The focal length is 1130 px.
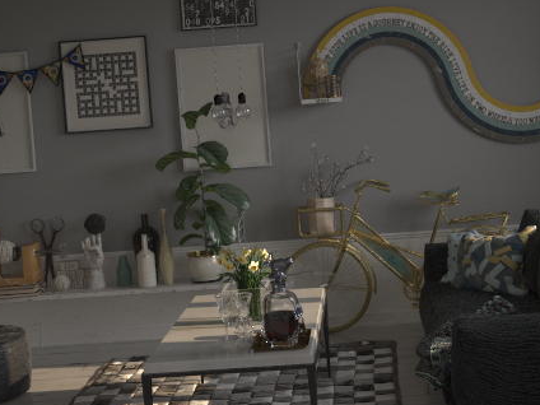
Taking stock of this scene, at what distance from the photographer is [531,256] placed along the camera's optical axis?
5932mm

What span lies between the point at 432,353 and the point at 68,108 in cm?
345

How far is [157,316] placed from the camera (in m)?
7.58

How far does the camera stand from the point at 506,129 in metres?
7.21

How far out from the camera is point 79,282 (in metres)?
7.49

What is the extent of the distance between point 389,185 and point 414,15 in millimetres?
1112

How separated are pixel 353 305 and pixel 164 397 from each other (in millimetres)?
1800

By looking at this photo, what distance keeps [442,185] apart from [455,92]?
2.01 feet

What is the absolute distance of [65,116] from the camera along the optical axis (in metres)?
7.44

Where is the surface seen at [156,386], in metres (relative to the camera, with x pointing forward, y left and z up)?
(6.32, 0.62, -1.00)

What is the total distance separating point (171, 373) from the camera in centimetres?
480

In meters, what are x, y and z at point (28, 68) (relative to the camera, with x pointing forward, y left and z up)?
(7.46, 1.59, 0.89)

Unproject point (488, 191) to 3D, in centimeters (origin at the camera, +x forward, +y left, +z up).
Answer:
(730, -142, 7)

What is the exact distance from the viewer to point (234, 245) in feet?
24.5

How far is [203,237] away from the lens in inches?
295

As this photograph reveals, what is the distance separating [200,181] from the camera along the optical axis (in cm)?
745

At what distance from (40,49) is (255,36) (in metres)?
1.42

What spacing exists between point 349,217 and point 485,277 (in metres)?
1.47
